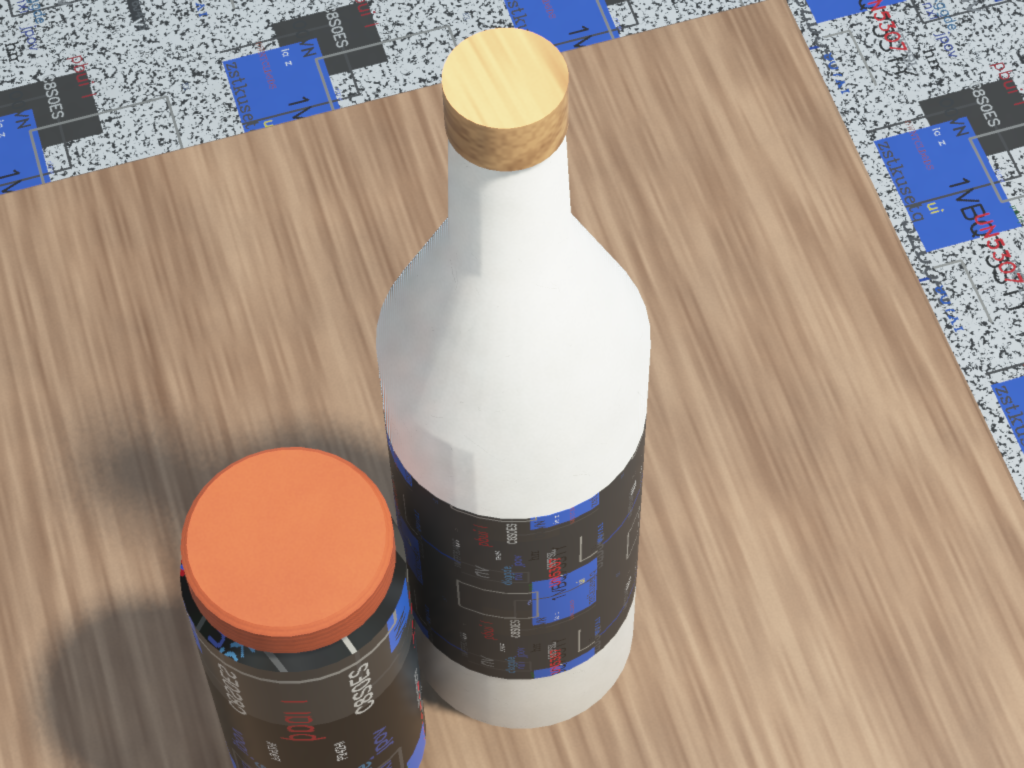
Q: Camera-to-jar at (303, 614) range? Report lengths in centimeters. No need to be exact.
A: Maybe 67 cm.
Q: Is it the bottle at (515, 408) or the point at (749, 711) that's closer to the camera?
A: The bottle at (515, 408), I think.
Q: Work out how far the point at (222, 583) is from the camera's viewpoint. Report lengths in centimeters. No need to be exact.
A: 68 cm.
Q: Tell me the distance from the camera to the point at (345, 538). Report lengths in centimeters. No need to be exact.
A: Looks like 68 cm.
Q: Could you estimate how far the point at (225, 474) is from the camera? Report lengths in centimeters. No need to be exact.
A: The depth is 70 cm.
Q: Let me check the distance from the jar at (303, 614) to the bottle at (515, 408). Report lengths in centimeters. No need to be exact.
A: That's roughly 9 cm.
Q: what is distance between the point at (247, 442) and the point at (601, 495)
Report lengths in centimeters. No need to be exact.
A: Just about 22 cm.
